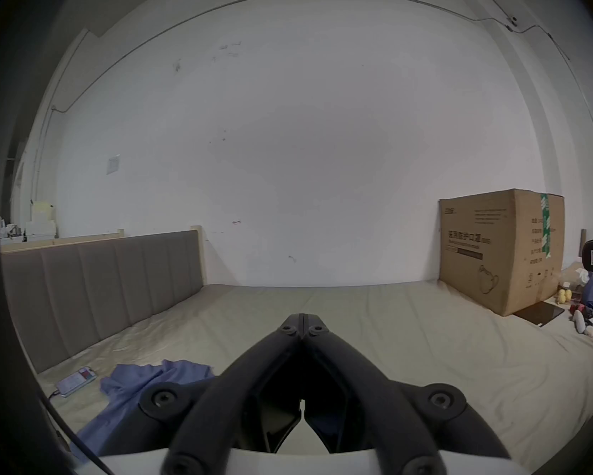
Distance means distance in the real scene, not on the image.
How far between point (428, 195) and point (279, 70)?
1.28 meters

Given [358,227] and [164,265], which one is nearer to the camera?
[164,265]

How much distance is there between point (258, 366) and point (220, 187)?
49.91 inches

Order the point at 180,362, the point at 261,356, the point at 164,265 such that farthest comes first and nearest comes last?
the point at 164,265 > the point at 180,362 > the point at 261,356

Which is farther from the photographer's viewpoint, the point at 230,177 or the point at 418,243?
the point at 230,177

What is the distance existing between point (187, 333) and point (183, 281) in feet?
1.47

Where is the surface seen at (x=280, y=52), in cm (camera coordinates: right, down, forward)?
(-13.0, -133.5, 104.4)

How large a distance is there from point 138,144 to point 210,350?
171.9 cm

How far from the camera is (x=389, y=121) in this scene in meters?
1.02

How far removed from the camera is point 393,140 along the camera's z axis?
1027 millimetres

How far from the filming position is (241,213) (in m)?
1.19

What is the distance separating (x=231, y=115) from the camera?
44.66 inches

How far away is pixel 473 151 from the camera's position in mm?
941

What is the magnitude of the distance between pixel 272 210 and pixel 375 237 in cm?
61.7

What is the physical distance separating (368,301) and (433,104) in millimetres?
1337

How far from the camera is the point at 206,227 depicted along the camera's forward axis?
48.14 inches

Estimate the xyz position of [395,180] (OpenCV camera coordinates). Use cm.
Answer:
(57.7, -32.7, 105.1)

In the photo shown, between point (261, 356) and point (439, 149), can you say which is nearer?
point (261, 356)

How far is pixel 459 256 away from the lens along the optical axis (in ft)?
2.74

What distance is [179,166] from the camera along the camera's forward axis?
1214 mm

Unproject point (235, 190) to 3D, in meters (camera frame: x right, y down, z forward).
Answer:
(-0.377, -0.287, 1.176)

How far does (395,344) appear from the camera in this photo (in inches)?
20.22

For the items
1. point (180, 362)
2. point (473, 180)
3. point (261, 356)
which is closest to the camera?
point (261, 356)
